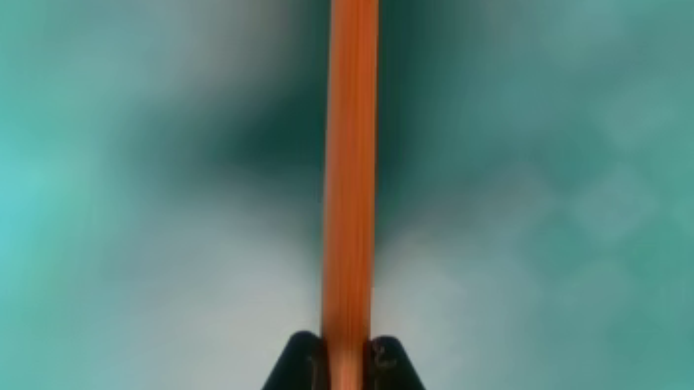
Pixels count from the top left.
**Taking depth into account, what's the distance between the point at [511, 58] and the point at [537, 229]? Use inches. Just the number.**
1.2

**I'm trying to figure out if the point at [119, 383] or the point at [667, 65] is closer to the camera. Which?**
point at [667, 65]

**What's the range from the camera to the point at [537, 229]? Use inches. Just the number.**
4.5

